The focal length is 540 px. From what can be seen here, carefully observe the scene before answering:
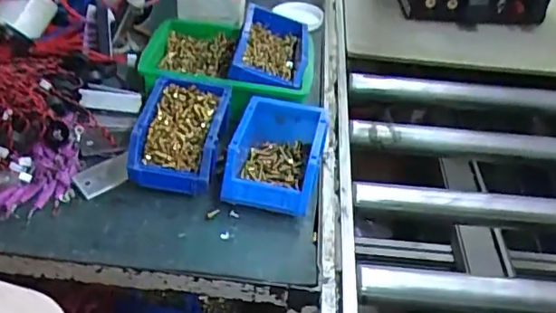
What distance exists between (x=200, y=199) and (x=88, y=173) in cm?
14.4

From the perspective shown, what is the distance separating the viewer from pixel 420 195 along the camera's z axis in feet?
2.539

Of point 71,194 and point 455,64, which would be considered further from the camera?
point 455,64

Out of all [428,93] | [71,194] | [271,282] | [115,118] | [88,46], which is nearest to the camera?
[271,282]

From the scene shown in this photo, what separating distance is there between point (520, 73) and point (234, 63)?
58.5 cm

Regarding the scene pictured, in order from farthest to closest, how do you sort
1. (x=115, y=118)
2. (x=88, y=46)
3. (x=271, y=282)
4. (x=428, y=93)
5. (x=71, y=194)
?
(x=428, y=93) → (x=88, y=46) → (x=115, y=118) → (x=71, y=194) → (x=271, y=282)

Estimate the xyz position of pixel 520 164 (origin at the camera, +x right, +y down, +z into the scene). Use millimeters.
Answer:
(407, 13, 901)

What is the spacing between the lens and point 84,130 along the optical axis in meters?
0.716

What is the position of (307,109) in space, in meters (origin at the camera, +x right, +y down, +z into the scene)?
(0.039, -0.063, 0.714)

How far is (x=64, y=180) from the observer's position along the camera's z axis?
65.0 cm

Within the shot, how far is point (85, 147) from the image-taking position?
703 millimetres

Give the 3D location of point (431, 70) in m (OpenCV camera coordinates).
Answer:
(0.297, -0.167, 1.038)

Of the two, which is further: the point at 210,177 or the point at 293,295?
the point at 210,177

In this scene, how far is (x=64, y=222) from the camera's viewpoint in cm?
62.4

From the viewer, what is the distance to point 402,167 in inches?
36.98

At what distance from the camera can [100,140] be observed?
2.317 ft

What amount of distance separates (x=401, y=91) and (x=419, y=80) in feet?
0.161

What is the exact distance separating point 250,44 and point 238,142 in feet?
0.680

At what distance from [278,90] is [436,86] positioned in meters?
0.381

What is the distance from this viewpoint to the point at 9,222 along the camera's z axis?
61.1 cm

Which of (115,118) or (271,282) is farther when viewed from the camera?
(115,118)

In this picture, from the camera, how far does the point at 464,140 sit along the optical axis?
2.931 feet

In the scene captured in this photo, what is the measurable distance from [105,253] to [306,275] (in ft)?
0.727
